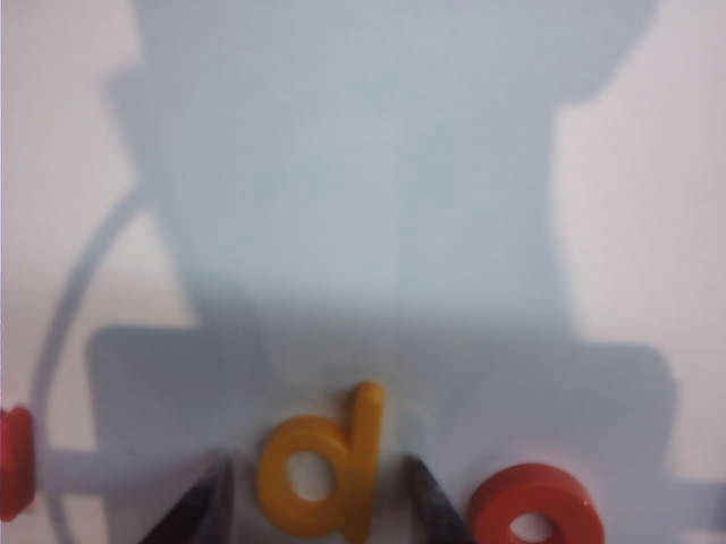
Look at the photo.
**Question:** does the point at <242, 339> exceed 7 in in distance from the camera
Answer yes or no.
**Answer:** No

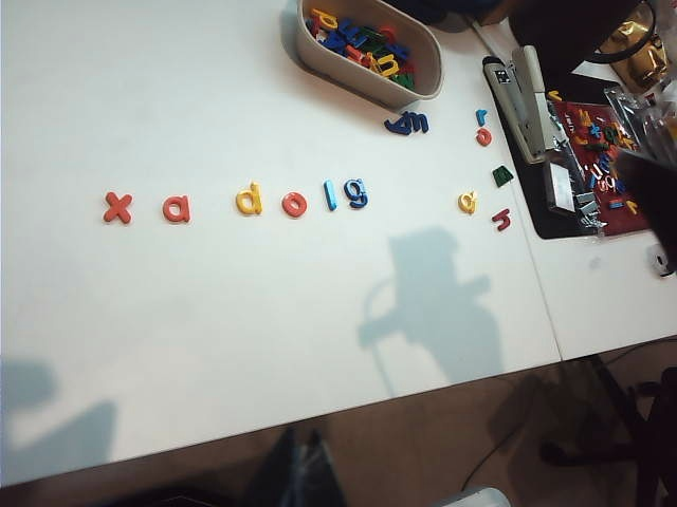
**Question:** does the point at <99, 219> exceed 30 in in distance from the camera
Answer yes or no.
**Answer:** No

